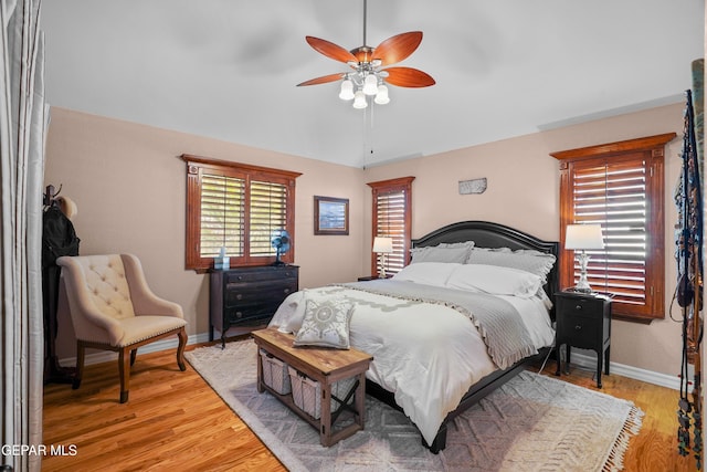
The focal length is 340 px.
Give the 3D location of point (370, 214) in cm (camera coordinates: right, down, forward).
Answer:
(29, -36, 579)

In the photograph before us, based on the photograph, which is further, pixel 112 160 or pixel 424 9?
pixel 112 160

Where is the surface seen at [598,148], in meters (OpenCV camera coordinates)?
(2.40, -0.86, 3.32)

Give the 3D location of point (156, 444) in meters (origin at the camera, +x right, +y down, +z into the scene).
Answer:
(-1.25, 1.32, 2.13)

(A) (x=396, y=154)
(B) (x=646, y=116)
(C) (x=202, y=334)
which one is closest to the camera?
(B) (x=646, y=116)

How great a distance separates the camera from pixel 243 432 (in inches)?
89.7

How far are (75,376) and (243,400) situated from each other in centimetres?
151

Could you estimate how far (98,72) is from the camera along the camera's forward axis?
3082 mm

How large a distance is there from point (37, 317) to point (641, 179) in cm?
424

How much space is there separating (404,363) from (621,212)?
8.70 feet

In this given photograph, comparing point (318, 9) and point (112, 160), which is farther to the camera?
point (112, 160)

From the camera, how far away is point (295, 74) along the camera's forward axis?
3.51 metres

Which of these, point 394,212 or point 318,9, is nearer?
point 318,9

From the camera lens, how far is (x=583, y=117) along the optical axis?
3.42m

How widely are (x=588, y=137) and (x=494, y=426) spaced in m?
2.93

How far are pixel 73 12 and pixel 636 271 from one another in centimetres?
520

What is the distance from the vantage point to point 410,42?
2104 millimetres

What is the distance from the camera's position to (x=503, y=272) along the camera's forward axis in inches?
131

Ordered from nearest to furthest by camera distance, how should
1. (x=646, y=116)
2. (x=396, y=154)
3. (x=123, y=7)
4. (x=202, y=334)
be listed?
(x=123, y=7)
(x=646, y=116)
(x=202, y=334)
(x=396, y=154)

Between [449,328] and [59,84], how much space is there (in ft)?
13.0

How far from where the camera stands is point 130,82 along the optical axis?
3248 mm

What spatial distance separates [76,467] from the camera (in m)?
1.92

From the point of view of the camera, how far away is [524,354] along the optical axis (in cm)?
272
